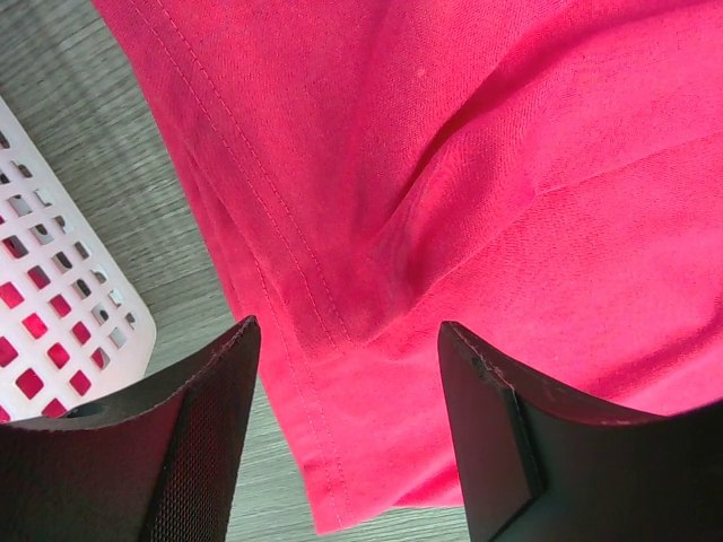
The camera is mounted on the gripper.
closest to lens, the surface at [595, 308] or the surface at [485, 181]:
The surface at [485, 181]
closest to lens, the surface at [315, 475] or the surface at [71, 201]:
The surface at [71, 201]
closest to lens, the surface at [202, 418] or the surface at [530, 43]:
The surface at [202, 418]
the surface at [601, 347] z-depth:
0.171 m
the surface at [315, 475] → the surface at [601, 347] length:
0.143 m
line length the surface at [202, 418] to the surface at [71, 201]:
0.119 m
